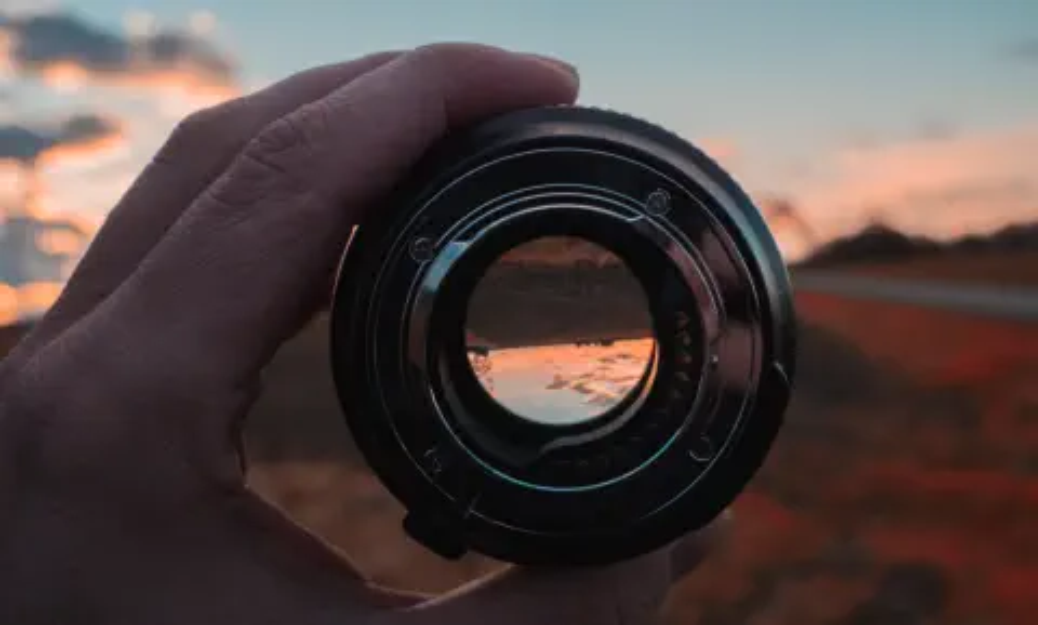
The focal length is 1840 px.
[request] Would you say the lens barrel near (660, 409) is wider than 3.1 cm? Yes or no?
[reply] yes
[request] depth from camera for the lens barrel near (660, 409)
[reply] about 25.5 cm
